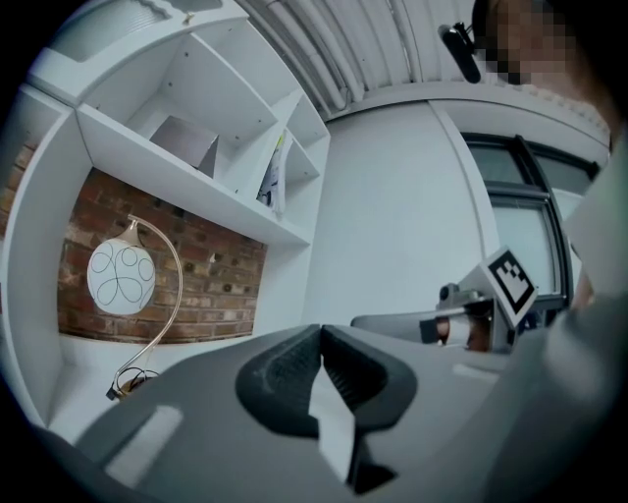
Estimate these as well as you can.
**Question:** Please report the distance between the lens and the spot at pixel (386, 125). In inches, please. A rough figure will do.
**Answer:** Around 38 in.

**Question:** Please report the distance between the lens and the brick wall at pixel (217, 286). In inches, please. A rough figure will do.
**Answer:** Around 20 in.

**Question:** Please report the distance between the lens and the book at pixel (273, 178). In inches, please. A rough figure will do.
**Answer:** Around 15 in.

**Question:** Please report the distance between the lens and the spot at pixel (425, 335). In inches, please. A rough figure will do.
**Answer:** Around 4 in.

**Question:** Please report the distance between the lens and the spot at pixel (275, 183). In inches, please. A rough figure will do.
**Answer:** Around 15 in.

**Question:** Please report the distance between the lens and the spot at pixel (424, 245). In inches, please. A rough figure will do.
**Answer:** Around 25 in.

